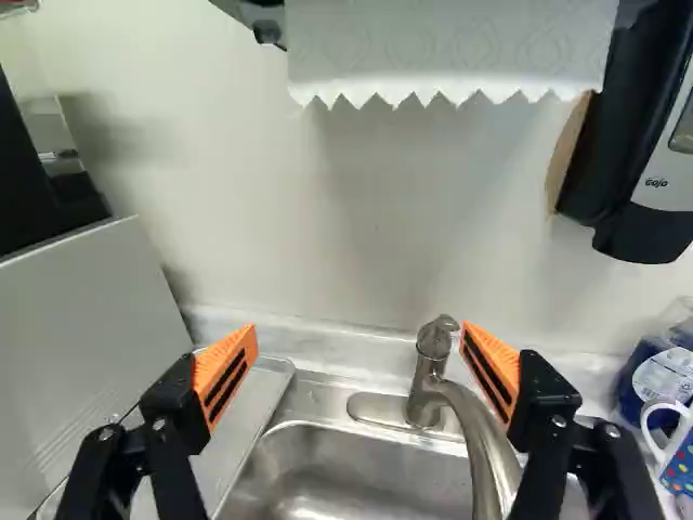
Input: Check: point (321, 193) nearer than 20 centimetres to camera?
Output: no
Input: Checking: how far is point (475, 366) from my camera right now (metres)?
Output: That's 0.157 metres.
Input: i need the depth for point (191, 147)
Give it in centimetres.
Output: The camera is 40.7 centimetres from point (191, 147).
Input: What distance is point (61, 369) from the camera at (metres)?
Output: Depth: 0.326 metres.
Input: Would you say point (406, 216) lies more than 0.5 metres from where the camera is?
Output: no
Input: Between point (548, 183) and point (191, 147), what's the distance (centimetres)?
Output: approx 52.8 centimetres
